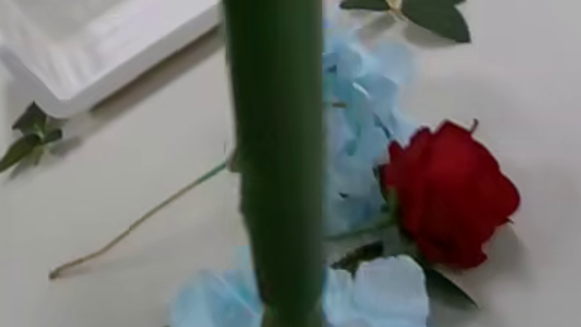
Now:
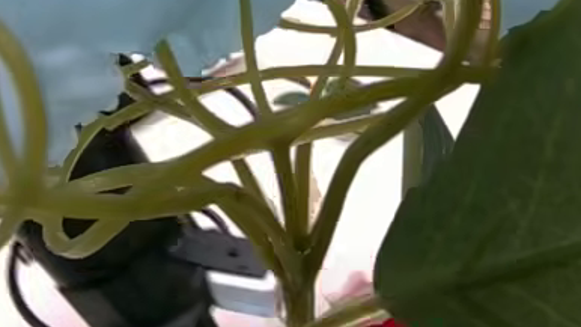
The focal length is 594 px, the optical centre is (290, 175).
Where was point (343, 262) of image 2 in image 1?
hidden
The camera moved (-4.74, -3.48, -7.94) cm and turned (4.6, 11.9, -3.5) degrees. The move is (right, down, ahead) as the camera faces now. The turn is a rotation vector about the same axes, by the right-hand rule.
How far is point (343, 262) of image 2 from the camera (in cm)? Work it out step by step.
Match in image 1: hidden, so can't triangulate
Depth ≈ 48.0 cm
